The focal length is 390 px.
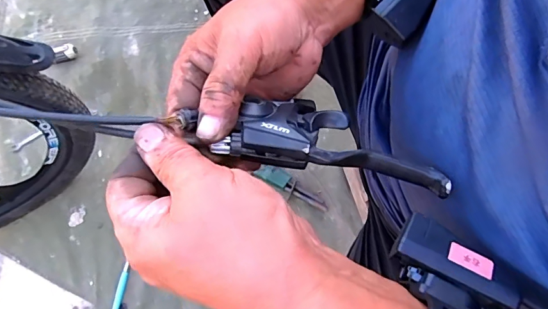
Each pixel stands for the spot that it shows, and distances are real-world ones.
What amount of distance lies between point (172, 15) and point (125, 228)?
3.101 feet

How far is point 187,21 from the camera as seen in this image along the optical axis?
99.0 centimetres

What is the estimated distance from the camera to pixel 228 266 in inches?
6.73

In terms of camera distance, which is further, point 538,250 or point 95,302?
point 95,302

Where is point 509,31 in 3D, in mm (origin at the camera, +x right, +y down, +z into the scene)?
(120, -62, 185)

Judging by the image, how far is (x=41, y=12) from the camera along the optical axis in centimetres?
101.4

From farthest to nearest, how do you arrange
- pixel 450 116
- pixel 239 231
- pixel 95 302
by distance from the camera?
1. pixel 95 302
2. pixel 450 116
3. pixel 239 231

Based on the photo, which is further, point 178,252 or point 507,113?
point 507,113

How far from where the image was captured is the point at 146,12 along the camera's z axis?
105.4 cm

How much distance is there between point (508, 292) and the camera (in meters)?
0.198

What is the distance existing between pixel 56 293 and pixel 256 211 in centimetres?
76.1

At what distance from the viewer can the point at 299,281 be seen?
0.567 ft

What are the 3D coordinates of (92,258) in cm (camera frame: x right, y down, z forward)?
(-35.0, 20.2, 80.5)

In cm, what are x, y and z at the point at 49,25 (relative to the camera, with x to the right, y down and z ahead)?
(-52.6, -30.5, 97.0)

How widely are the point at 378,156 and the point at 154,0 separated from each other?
99.1 cm

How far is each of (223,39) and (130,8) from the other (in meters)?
0.958

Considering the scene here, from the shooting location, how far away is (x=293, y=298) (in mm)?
170

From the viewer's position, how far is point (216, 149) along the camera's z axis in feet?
0.762

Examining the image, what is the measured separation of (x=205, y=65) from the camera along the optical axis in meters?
0.251

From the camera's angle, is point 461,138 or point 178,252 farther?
point 461,138

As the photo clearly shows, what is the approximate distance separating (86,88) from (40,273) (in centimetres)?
39.8

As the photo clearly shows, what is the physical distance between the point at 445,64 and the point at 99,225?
2.509 ft

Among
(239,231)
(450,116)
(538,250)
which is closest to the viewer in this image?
(239,231)
